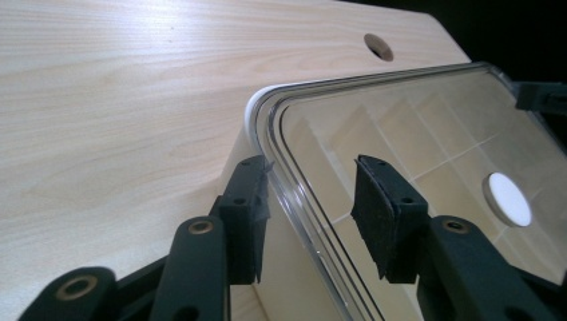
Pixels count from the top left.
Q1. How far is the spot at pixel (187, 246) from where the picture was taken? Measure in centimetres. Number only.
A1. 6.3

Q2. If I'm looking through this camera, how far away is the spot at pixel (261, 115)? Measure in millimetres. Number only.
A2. 123

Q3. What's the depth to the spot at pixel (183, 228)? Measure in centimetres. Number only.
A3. 6.9

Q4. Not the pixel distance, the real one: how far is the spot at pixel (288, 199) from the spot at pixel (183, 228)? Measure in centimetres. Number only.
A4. 3.7

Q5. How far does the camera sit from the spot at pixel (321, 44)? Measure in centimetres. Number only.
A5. 32.1

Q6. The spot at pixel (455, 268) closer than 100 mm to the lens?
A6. Yep

